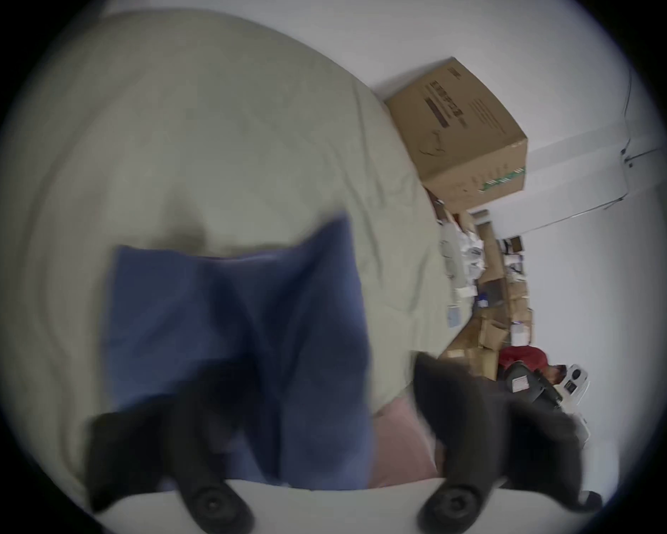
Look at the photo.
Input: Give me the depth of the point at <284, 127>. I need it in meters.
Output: About 0.261 m
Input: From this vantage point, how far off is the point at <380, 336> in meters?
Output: About 0.303 m
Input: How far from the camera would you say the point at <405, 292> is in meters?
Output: About 0.393 m
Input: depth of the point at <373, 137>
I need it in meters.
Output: About 0.499 m
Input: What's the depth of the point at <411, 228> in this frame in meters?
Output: About 0.494 m
